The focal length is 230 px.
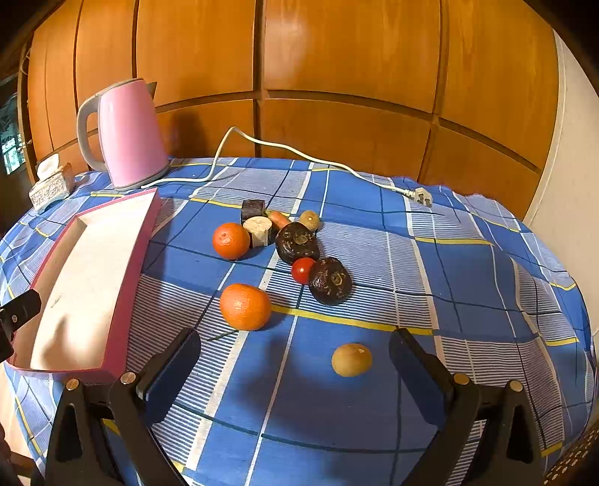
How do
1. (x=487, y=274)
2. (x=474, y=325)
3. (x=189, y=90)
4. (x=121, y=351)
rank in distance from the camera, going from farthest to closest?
(x=189, y=90), (x=487, y=274), (x=474, y=325), (x=121, y=351)

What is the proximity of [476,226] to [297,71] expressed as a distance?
0.469 m

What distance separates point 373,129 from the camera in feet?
1.344

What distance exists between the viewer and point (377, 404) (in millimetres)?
136

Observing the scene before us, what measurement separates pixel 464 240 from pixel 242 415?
0.341 meters

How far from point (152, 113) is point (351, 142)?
431 mm

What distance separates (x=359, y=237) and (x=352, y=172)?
0.667 feet

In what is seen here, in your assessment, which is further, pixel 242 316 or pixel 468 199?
pixel 468 199

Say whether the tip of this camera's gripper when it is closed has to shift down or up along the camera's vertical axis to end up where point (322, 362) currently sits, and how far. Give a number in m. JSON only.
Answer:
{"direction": "down", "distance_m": 0.041}

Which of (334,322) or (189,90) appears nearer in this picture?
(334,322)

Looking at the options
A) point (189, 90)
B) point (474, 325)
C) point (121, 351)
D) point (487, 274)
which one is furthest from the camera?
point (189, 90)

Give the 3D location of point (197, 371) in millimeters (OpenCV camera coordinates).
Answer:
(-73, 83, 148)

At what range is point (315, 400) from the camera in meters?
0.139

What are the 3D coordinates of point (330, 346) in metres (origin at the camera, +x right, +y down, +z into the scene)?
(0.028, 0.069, 0.175)

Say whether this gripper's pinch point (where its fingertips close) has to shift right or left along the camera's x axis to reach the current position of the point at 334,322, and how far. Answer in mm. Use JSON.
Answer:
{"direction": "right", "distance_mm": 33}

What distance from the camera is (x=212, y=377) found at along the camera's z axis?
14.7cm

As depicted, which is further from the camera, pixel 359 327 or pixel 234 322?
pixel 359 327

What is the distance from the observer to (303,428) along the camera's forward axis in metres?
0.123

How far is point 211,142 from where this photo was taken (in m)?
0.490

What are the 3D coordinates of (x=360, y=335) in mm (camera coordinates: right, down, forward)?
(55, 63, 183)

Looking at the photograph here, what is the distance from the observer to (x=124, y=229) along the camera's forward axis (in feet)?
0.895

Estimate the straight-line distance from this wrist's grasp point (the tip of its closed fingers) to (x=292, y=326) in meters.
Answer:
0.062

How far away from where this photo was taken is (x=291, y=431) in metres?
0.121

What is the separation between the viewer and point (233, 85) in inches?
15.37

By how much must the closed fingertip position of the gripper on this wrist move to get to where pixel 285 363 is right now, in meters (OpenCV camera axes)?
(-0.009, 0.041, 0.033)

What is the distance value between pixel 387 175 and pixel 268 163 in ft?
0.870
